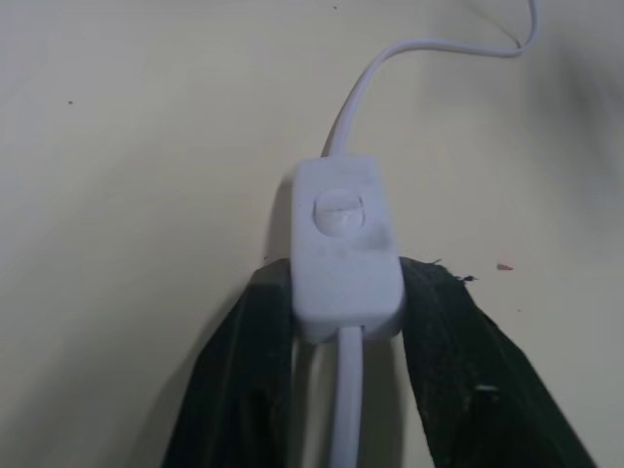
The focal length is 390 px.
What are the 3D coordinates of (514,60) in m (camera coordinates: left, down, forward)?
(-0.120, -0.104, 0.226)

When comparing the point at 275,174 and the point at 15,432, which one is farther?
the point at 275,174

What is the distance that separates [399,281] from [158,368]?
0.058 m

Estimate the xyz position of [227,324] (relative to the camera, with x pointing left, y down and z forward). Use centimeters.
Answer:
(1.7, 1.8, 7.8)

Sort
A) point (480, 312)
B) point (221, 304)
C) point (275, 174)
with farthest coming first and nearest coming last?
point (275, 174) > point (221, 304) > point (480, 312)

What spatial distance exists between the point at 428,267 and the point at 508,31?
0.764ft

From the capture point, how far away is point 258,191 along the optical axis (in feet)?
0.367

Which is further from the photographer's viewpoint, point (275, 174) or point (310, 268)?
point (275, 174)

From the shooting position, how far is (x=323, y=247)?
91mm

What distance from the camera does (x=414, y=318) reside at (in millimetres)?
80

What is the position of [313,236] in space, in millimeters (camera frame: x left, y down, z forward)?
(0, 0, 94)

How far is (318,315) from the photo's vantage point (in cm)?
8.3

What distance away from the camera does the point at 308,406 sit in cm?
8.1

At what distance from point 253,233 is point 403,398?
0.179 ft

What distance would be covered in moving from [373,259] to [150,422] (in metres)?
0.060

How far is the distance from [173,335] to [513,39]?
0.265m

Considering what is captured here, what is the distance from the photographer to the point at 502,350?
0.215 ft

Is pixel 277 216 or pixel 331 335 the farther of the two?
pixel 277 216

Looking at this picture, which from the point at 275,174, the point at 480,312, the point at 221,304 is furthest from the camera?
the point at 275,174

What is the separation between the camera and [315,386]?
0.083m

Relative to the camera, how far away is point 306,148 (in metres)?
0.127

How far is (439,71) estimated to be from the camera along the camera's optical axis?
0.191 m
